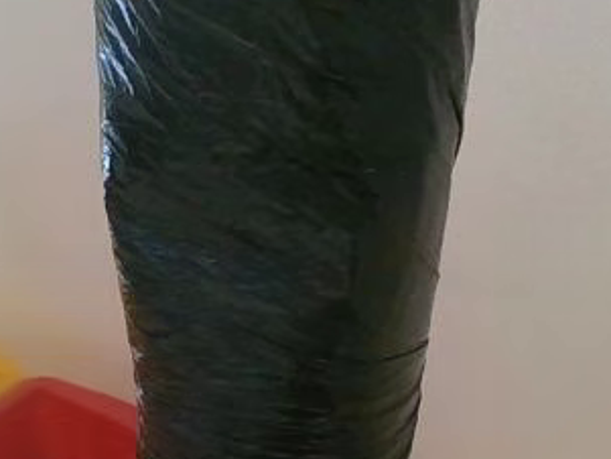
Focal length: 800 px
The depth gap between the spot at pixel column 134, row 61 and the farther spot at pixel column 516, row 82 is 226 mm.
The depth at the spot at pixel column 74, row 301 is 522 mm.
In this photo, of the spot at pixel column 425, row 133 and the spot at pixel column 609, row 45, the more distant one is the spot at pixel column 609, row 45.
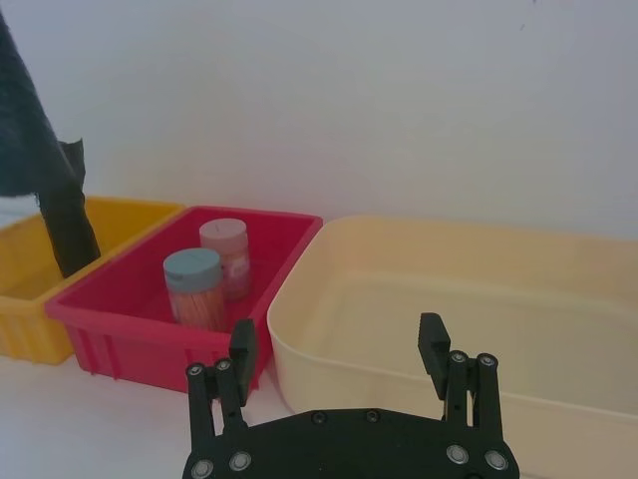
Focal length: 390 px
The depth gap between the spot at pixel column 460, row 441 and the farther spot at pixel column 444, row 358 is 48 mm.
The depth at the spot at pixel column 224, row 374 is 141 mm.
In this photo, of the spot at pixel column 441, row 188 and the spot at pixel column 491, row 442, the more distant one is the spot at pixel column 441, row 188.
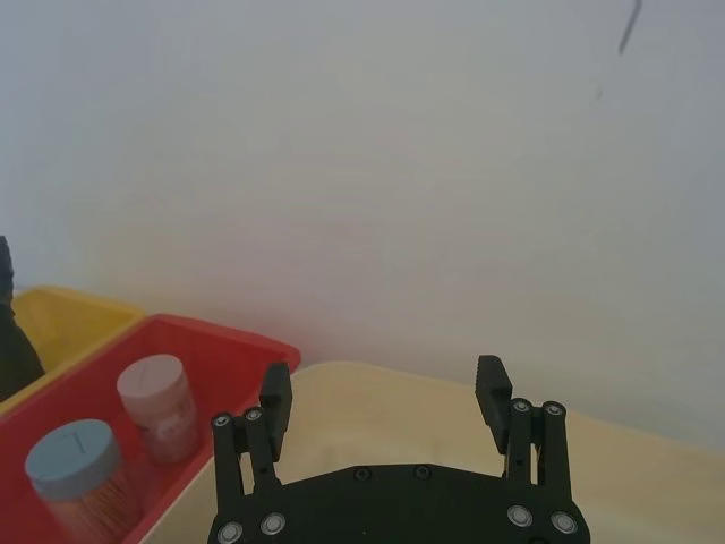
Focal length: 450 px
The depth gap between the spot at pixel column 660, row 364 and the farther spot at pixel column 233, row 183 is 117 mm.
The depth at the spot at pixel column 104, row 355 is 401 mm.
In this photo, of the spot at pixel column 568, row 142 and the spot at pixel column 67, row 343, the more distant one is the spot at pixel column 67, row 343.
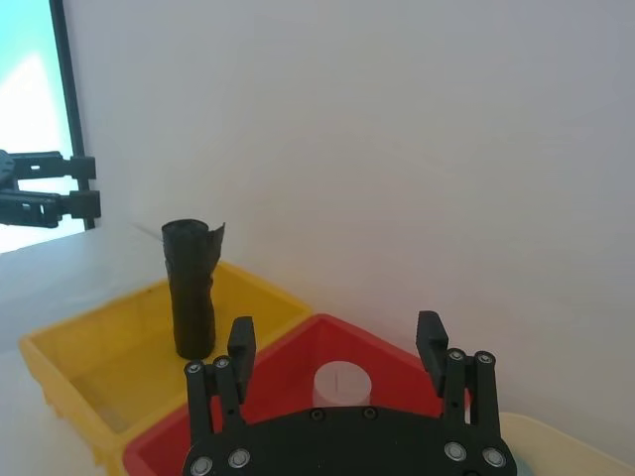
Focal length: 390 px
The depth gap between the spot at pixel column 562, row 280 and the farther spot at pixel column 407, row 343 is 123 mm.
The depth at the spot at pixel column 153, row 15 is 569 mm.
In this photo, of the spot at pixel column 274, row 92 and the spot at pixel column 589, row 441, the more distant one is the spot at pixel column 274, row 92.
